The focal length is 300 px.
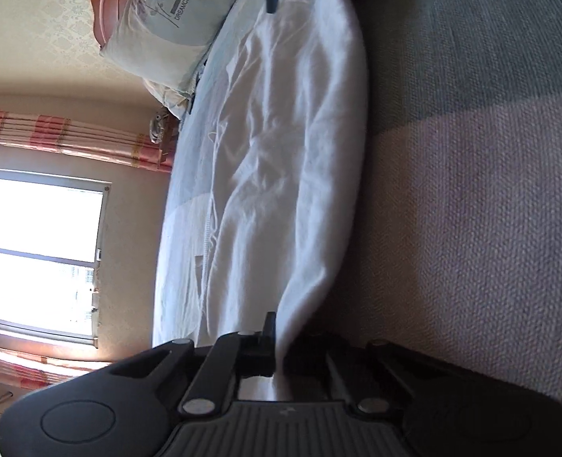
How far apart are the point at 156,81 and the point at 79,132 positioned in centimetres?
145.5

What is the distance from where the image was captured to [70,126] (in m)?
1.827

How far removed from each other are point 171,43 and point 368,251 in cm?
92.1

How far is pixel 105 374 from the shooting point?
0.208 ft

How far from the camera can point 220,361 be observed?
0.078 meters

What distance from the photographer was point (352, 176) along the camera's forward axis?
104mm

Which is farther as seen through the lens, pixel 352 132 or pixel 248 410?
pixel 352 132

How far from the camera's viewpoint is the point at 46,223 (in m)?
1.947

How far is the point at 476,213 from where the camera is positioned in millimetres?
66

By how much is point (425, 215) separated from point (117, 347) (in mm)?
2671

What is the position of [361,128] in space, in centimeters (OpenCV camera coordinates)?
(3.1, -3.9, 10.7)

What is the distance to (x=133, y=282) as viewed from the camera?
7.165 ft

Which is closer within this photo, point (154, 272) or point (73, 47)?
point (73, 47)

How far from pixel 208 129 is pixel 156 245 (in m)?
2.031

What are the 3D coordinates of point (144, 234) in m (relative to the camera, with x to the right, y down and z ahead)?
(-1.098, 0.033, 2.220)

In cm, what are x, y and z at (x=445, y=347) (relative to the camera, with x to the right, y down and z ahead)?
(4.5, 3.2, 6.7)

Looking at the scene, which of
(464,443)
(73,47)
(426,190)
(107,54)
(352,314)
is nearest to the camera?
(464,443)

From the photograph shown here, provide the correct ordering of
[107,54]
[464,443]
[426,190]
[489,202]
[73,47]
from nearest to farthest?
[464,443] → [489,202] → [426,190] → [107,54] → [73,47]

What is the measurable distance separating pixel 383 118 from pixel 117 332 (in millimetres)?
2614

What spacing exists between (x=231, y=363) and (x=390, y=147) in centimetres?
8.7

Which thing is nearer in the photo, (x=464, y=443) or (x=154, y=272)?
(x=464, y=443)

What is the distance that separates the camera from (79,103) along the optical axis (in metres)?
1.922

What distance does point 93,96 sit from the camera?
1931mm
